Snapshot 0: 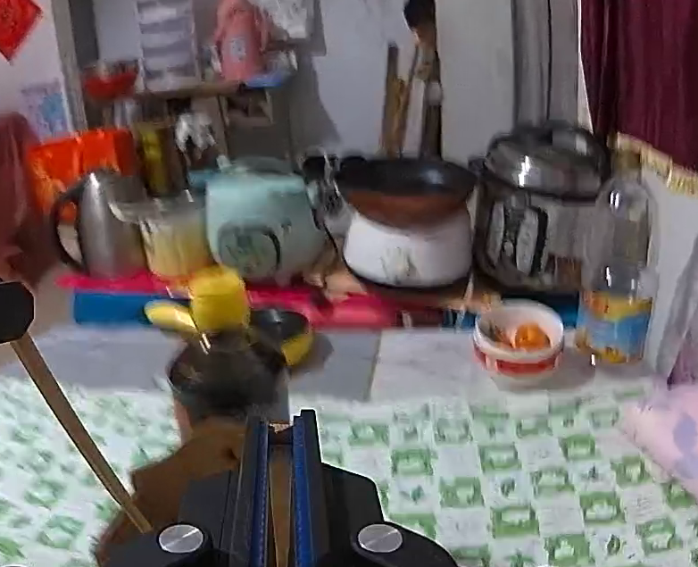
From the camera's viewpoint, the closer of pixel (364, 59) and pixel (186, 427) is pixel (186, 427).
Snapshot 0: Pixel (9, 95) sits 2.13 m from the camera.
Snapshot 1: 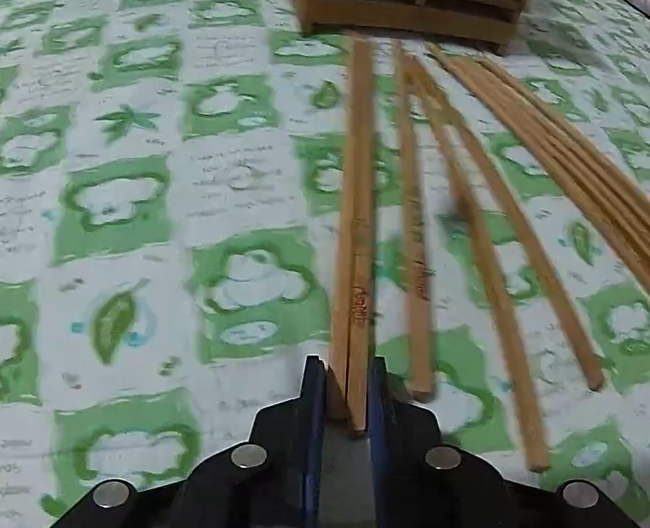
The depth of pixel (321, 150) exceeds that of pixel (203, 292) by 0.04 m.
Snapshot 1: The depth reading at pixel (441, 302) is 0.15 m.
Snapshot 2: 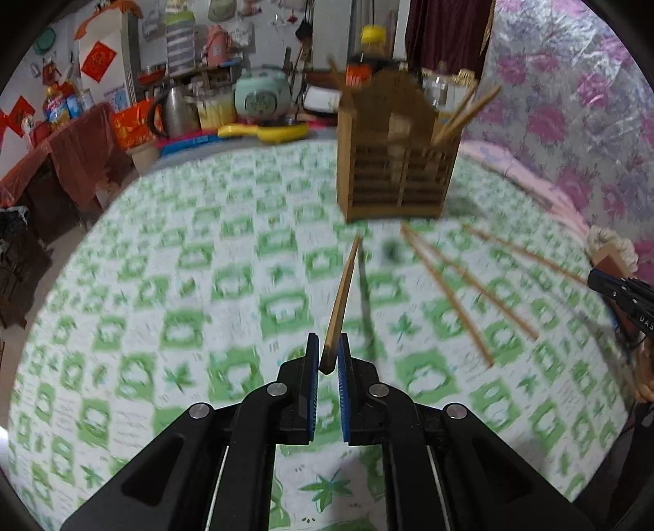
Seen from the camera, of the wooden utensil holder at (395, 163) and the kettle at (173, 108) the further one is the kettle.
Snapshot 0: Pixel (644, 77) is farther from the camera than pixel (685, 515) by 0.36 m.
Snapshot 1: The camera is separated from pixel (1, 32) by 0.21 m.
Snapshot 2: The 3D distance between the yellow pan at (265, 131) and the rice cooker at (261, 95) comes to 0.26 m.
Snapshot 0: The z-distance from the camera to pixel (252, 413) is 0.31 m.
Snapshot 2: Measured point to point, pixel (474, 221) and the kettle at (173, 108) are 1.04 m apart.
